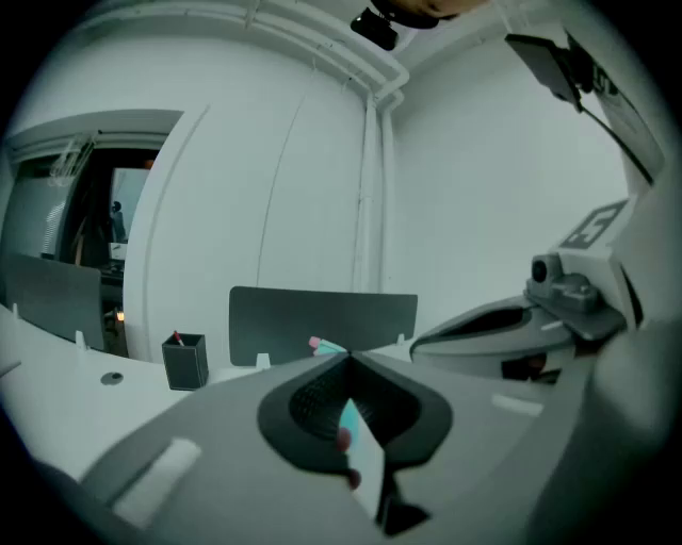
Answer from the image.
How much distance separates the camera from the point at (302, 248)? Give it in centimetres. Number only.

75.2

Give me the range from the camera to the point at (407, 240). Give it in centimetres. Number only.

95.0

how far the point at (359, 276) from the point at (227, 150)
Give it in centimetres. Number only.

89.5

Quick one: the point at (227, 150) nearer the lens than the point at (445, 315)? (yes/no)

yes

